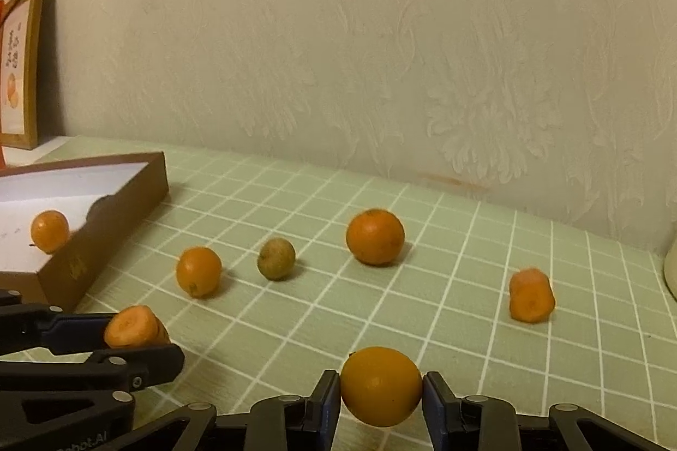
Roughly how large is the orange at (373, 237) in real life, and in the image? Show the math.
True size: about 4.2 cm
Opposite edges: (346, 237), (404, 237)
Size in the image = 404 - 346 = 58 px
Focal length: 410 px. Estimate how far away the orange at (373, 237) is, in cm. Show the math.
Distance = focal length * true size / size in the image = 410 * 4.2 / 58 = 29.7 cm
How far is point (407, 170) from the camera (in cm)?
44.4
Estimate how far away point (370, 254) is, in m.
0.29
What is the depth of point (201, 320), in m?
0.24
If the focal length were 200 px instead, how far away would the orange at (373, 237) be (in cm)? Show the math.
Distance = focal length * true size / size in the image = 200 * 4.2 / 58 = 14.5 cm
